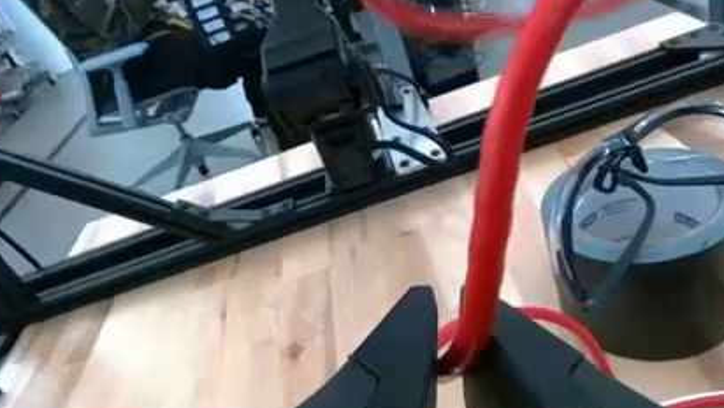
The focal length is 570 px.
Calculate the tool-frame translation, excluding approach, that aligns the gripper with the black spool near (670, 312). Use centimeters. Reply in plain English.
The alignment correction needed for the black spool near (670, 312) in the gripper's frame is 12.8 centimeters right and 9.2 centimeters down.

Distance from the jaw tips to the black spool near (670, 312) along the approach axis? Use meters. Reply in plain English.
To be level with the black spool near (670, 312), the gripper must still advance 0.155 meters.

